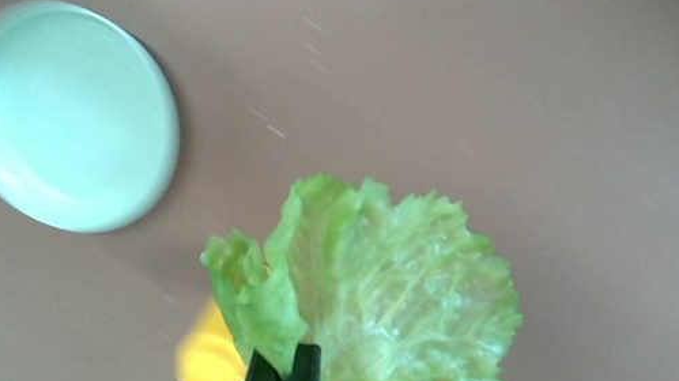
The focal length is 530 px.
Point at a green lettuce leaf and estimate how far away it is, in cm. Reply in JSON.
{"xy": [404, 297], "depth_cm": 16.7}
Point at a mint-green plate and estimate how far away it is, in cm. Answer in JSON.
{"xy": [65, 108], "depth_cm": 47.9}
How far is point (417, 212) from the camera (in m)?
0.177
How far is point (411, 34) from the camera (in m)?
0.430
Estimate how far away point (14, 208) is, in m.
0.519
